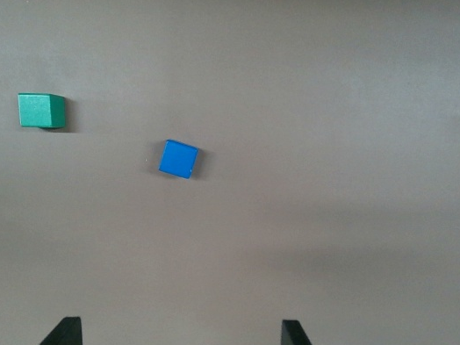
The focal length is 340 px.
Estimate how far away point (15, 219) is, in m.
0.593
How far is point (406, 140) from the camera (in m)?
0.566
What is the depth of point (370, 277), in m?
0.618
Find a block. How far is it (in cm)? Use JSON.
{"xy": [40, 110], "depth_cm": 50.5}
